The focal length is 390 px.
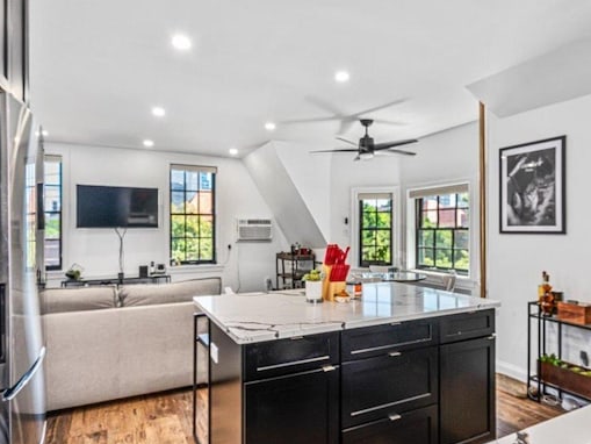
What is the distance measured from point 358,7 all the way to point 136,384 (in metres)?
3.25

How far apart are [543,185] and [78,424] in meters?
4.15

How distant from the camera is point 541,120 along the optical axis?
336 cm

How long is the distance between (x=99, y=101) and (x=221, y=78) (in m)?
1.58

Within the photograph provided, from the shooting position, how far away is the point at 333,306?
93.3 inches

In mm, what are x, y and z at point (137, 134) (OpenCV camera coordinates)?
(-2233, -1242, 5746)

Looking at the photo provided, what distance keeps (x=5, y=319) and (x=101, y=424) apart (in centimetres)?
185

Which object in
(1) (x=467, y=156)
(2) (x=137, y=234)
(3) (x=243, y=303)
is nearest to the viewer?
(3) (x=243, y=303)

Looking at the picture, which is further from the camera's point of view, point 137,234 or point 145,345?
point 137,234

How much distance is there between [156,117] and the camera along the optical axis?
16.0 feet

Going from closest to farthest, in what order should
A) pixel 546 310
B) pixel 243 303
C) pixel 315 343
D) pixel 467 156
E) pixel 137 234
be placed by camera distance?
pixel 315 343, pixel 243 303, pixel 546 310, pixel 467 156, pixel 137 234

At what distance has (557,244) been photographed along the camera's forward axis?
3.23 m

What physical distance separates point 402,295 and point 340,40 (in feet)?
6.06

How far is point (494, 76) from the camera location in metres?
3.36

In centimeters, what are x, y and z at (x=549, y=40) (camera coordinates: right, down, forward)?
(179, -128, 272)

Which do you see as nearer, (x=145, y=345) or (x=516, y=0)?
(x=516, y=0)

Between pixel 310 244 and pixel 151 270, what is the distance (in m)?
2.73

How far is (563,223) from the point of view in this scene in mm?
3171

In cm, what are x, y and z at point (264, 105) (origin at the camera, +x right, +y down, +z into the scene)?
(-33, -126, 432)

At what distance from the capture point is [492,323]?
2.42 metres

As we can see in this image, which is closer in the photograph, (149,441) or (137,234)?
(149,441)

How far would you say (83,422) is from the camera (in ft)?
9.72

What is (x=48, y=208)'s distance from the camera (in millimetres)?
6248
